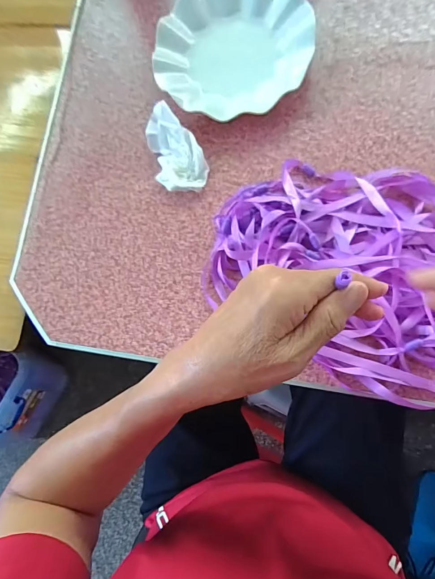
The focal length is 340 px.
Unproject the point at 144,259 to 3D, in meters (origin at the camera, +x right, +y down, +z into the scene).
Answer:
(-0.084, -0.027, 0.420)

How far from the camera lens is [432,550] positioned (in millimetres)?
500

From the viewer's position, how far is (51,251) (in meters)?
0.439

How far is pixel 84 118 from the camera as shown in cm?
49.0

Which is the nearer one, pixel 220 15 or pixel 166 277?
pixel 166 277

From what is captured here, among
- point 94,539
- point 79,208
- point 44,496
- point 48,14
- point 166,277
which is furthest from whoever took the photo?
point 48,14

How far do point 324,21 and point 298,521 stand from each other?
0.577 m

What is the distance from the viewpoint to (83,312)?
0.409 metres

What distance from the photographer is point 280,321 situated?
0.633 ft

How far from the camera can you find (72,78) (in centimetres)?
50.7

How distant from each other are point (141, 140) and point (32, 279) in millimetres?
214

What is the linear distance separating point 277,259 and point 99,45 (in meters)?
0.372

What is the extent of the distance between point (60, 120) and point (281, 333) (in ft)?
1.446

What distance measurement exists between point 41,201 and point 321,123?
1.141ft

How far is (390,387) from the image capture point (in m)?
0.328

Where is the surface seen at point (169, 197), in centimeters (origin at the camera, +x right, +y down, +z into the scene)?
(-5.5, -9.8, 44.0)

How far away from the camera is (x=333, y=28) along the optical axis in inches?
18.92

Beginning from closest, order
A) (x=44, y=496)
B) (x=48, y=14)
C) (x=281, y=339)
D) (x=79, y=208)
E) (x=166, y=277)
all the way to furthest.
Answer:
(x=281, y=339) < (x=44, y=496) < (x=166, y=277) < (x=79, y=208) < (x=48, y=14)

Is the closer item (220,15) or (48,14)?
(220,15)

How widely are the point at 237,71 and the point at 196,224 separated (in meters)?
0.191

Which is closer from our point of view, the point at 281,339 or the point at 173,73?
the point at 281,339

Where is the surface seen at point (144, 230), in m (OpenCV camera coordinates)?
(-0.085, -0.060, 0.432)

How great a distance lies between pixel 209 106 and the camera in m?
0.449
